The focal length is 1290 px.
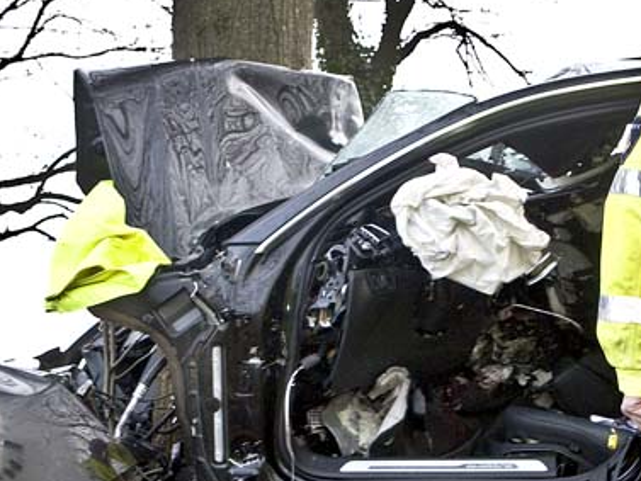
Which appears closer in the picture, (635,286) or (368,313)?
(635,286)

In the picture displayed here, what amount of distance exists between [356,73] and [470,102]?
11.1m

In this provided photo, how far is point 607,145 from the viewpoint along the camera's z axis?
4.08 metres

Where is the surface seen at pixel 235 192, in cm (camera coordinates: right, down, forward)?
(-29, -16, 448)

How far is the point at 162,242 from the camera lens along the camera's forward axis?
4.34m

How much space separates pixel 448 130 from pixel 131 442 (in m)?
1.42

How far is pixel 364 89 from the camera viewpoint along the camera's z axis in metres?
14.6

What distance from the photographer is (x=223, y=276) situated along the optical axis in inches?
160

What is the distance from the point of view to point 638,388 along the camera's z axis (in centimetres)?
291

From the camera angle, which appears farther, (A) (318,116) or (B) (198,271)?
(A) (318,116)

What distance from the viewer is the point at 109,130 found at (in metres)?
4.44

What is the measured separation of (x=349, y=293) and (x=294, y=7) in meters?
2.68

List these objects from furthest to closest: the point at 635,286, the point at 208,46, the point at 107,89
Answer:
the point at 208,46 → the point at 107,89 → the point at 635,286

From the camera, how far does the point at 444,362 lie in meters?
4.29

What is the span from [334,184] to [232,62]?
1017 millimetres

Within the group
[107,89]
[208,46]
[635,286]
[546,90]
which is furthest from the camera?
[208,46]

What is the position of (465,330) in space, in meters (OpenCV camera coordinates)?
(0.48, 0.30, 4.27)

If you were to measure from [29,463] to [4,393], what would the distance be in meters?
0.27

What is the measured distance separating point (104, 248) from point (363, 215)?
2.72 ft

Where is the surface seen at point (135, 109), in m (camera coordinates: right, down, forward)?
(-0.64, -0.45, 4.51)

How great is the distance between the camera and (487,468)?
381 cm

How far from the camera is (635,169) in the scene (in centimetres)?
293

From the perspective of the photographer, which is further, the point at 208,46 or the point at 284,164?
the point at 208,46
